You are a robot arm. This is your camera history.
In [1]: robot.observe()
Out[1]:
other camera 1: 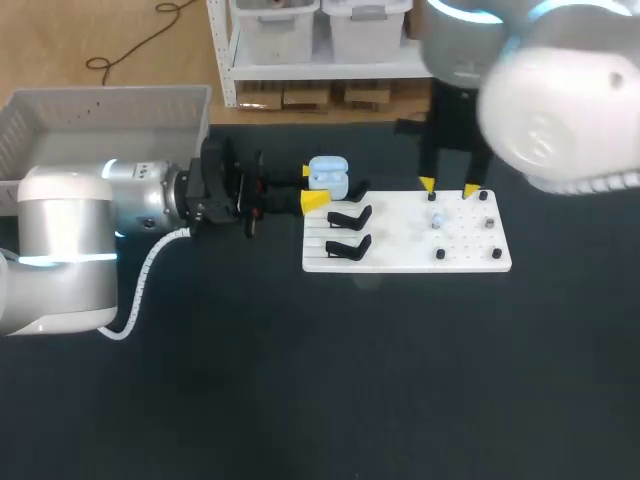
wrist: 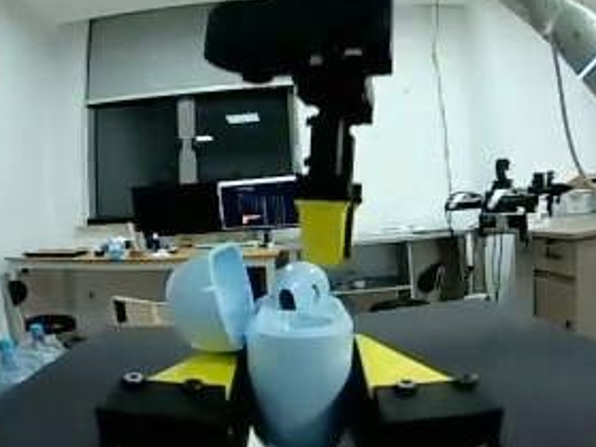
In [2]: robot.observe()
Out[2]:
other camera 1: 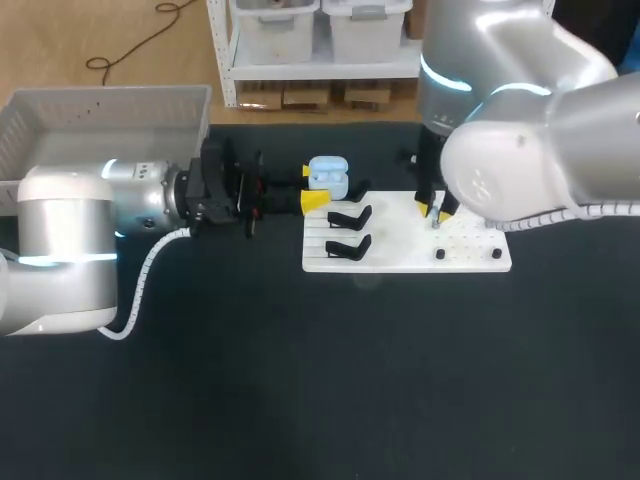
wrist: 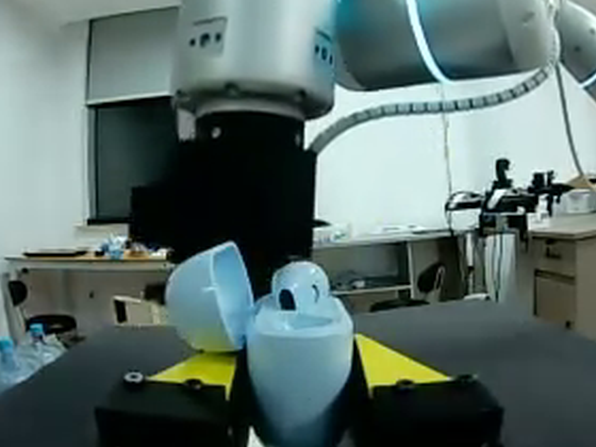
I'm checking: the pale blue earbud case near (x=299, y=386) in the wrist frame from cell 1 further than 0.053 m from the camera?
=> Yes.
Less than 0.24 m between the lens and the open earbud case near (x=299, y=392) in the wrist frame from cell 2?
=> Yes.
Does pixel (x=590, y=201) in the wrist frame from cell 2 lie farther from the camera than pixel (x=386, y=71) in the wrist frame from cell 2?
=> Yes.
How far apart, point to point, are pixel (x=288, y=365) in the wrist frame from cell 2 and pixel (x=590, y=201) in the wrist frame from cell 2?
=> 2.94 m.
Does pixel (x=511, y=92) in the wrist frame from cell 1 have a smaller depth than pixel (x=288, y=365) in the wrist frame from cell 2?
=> No.
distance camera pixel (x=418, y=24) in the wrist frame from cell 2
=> 0.25 m.
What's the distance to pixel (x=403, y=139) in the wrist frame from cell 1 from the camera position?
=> 3.04 m.
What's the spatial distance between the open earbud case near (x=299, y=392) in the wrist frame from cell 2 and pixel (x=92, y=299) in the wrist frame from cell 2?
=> 3.22 m.
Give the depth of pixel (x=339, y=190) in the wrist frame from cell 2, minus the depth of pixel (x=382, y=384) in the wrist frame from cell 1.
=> 2.93 m.
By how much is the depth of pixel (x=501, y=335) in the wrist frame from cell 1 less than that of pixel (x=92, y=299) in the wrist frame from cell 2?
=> 2.40 m.
